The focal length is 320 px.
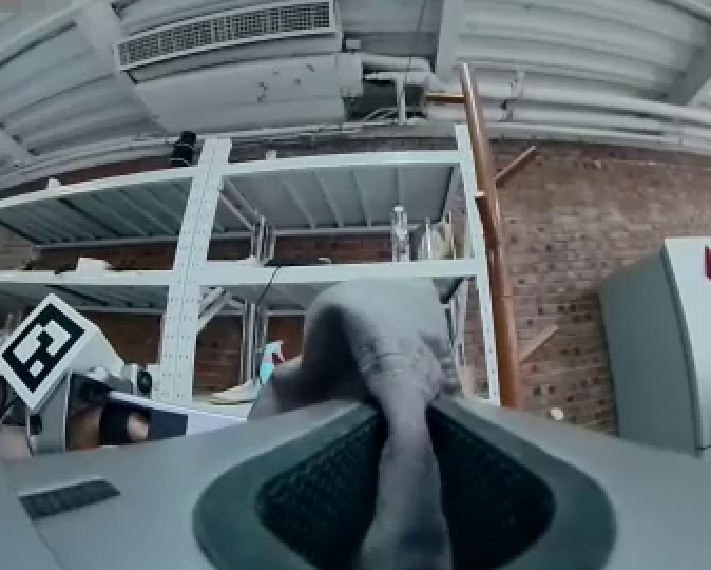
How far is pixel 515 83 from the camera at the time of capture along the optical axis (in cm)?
138.8

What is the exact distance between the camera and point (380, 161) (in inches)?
42.56

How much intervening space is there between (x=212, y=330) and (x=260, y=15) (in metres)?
1.623

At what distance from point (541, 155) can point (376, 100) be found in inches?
45.10

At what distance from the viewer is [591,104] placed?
138.6cm

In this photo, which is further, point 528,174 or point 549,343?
point 528,174

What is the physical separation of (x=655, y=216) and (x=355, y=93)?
2.118m

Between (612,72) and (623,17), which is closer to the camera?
(623,17)

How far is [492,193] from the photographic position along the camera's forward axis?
0.460 metres

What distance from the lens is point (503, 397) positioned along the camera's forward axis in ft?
1.287

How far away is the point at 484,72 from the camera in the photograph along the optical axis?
5.600 feet

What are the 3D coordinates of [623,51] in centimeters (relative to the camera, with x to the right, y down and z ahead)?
(171.9, -151.5, 129.1)

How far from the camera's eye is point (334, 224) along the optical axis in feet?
5.541

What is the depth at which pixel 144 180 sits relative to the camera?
4.035 feet

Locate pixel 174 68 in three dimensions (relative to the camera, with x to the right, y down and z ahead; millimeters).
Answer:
(-1081, -1180, 1484)

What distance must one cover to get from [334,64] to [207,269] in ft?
3.938

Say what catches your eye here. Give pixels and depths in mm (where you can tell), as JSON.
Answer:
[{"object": "stand", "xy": [488, 260], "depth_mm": 448}, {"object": "grey cloth", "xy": [385, 347]}]
